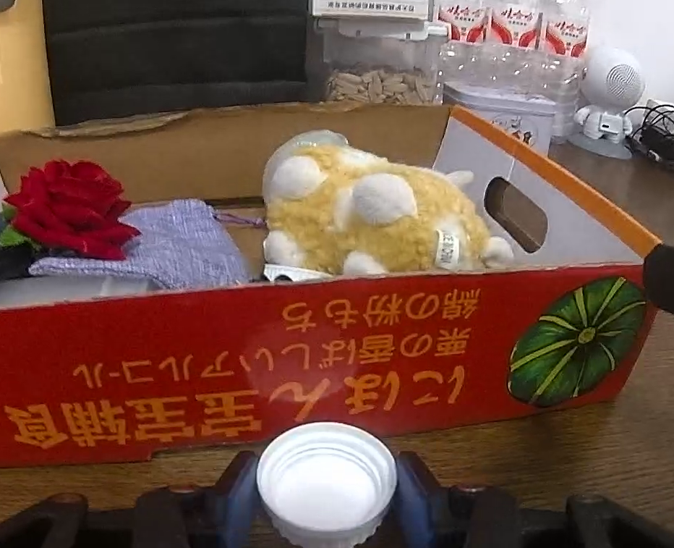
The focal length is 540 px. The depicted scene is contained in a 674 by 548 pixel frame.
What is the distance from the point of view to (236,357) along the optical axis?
15.3 cm

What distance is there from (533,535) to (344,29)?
436 millimetres

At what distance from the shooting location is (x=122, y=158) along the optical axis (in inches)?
13.21

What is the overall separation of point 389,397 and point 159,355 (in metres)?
0.076

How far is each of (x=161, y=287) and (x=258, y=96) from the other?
330 mm

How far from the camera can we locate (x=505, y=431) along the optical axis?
0.631 ft

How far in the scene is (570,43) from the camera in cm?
52.9

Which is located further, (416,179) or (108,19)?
(108,19)

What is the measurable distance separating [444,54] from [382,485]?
511mm

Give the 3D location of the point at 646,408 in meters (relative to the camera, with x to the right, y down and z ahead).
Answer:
(0.138, 0.056, 0.206)

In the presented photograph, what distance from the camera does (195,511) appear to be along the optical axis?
9.6 centimetres

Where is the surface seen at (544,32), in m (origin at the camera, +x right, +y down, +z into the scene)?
(0.230, -0.276, 0.533)

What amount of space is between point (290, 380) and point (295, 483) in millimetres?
40

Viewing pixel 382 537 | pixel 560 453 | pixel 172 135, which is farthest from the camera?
pixel 172 135

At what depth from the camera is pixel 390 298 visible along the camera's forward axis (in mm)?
153

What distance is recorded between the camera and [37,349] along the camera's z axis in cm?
13.6

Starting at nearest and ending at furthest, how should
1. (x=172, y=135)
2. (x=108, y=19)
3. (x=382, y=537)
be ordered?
(x=382, y=537) < (x=172, y=135) < (x=108, y=19)

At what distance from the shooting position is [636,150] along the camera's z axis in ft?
1.989

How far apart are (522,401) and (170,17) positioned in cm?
43.8

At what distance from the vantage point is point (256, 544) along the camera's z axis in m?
0.147

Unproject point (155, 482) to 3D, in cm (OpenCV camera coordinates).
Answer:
(-6.1, 6.9, 16.5)

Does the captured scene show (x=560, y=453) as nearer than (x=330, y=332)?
No

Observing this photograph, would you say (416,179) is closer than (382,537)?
No
